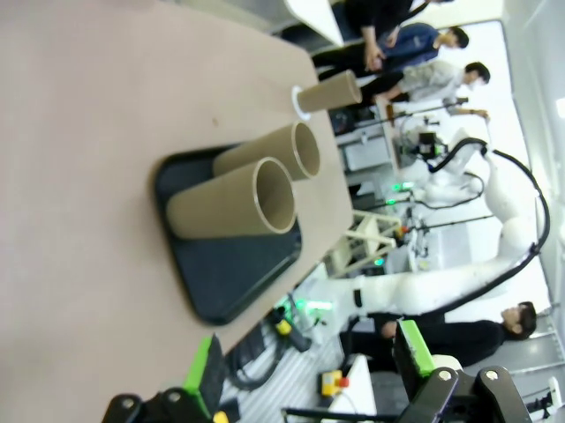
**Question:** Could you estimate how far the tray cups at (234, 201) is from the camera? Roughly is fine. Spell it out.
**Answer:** Thirty-four centimetres.

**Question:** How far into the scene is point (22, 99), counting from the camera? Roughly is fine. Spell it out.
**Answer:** Twenty-five centimetres.

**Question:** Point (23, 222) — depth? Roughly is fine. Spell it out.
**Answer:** Twenty-five centimetres.

